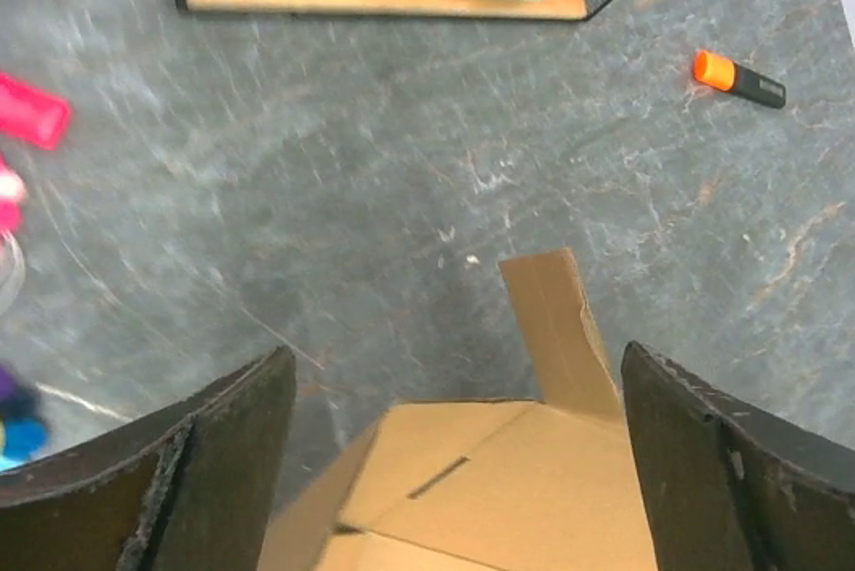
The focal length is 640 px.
Operator: To bring the paper box at 417,534 to the pink-capped marker at 8,105, should the robot move it toward the left or the right side of the image?
Robot: Left
Operator: Moving forward 2 centimeters, would the gripper's fingertips stop short of the paper box at 417,534?
Robot: Yes
Operator: Direction in the image for moving the pink-capped marker at 8,105 to the paper box at 417,534? Answer up or down.
Robot: Down
